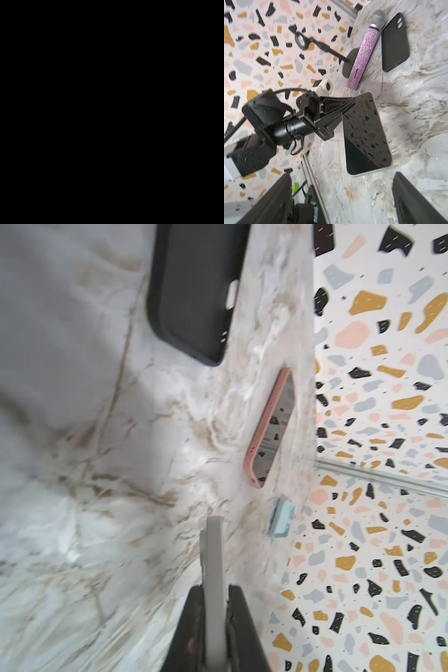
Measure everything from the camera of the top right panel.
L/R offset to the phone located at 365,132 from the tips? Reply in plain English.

Taken left-right from the claw, the phone located at 365,132 is located 0.04m right.

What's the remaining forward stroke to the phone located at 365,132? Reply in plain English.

Depth-wise, along the approach, the phone located at 365,132 lies in front of the fingers by 0.12m.

